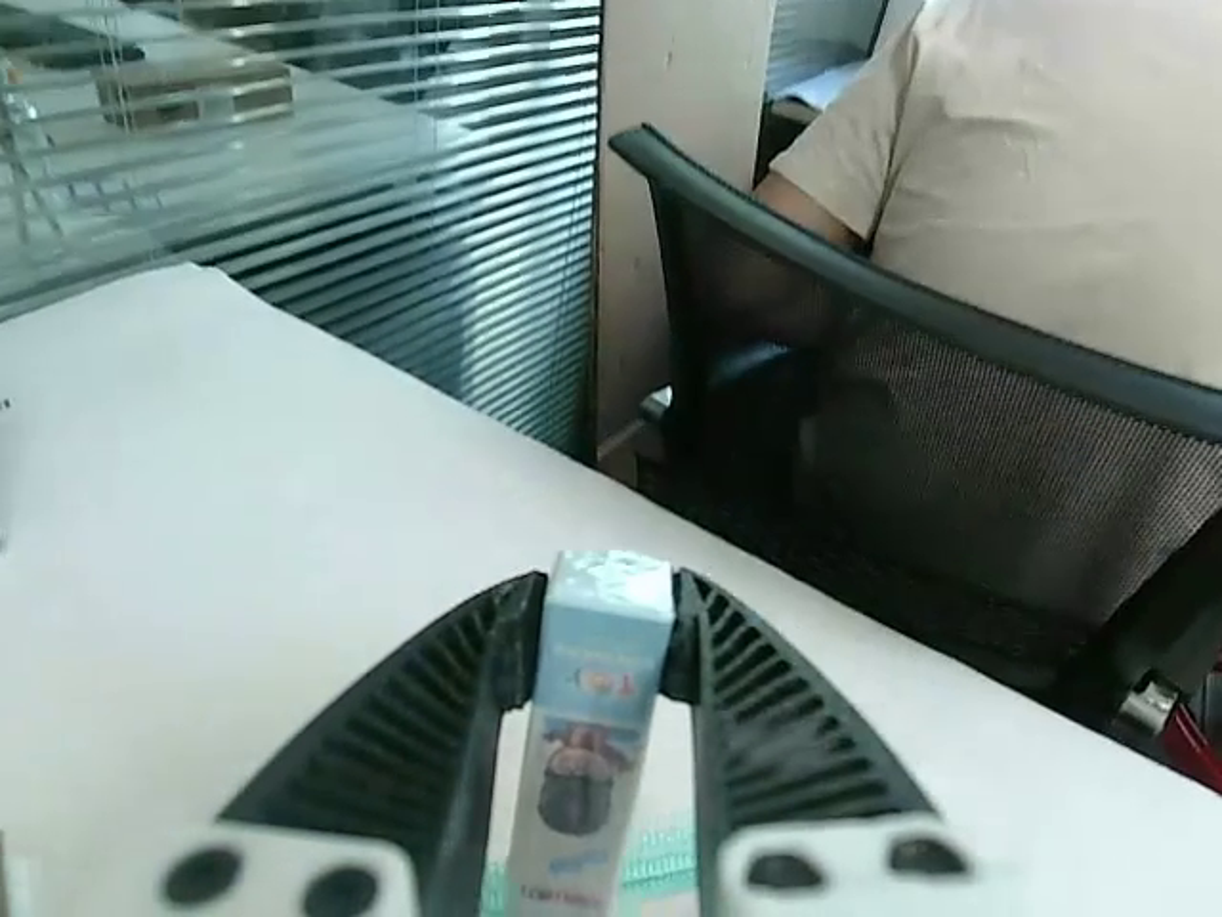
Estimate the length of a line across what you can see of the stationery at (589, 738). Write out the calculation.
Actual size ≈ 1.9 cm
Edges: (530, 726), (646, 750)
Size in the image = √((646 − 530)² + (750 − 726)²) = 118 px
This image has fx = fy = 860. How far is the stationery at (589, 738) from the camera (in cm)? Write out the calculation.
Depth = focal length × actual size / size in the image = 860 × 1.9 / 118 = 13.8 cm
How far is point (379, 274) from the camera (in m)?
0.969
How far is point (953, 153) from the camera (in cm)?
65.8
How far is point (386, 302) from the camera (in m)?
0.994
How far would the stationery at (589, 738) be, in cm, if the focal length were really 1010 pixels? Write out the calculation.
Depth = focal length × actual size / size in the image = 1010 × 1.9 / 118 = 16.3 cm
